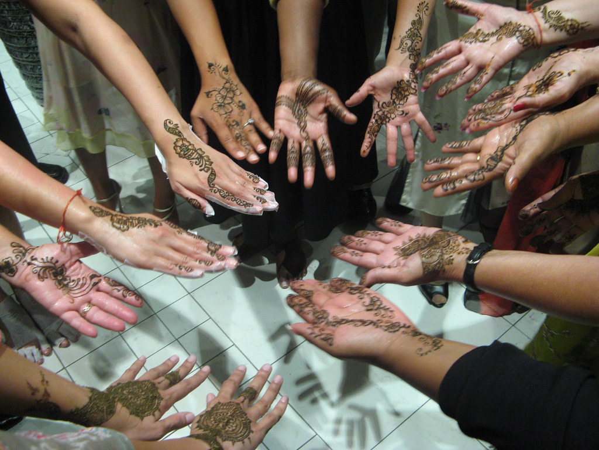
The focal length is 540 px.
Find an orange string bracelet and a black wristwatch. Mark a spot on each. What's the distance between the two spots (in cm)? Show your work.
Orange string bracelet: pixel (61, 229), depth: about 63.6 cm
Black wristwatch: pixel (473, 265), depth: about 59.2 cm
Gap in the image plane: about 47.4 cm
Depth gap = 63.6 - 59.2 = 4.4 cm
Distance = sqrt(gap in the image plane^2 + depth gap^2) = sqrt(47.4^2 + 4.4^2) = 47.6 cm
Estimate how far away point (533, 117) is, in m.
0.626
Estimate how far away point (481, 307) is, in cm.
84.3
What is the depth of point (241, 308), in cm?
88.6
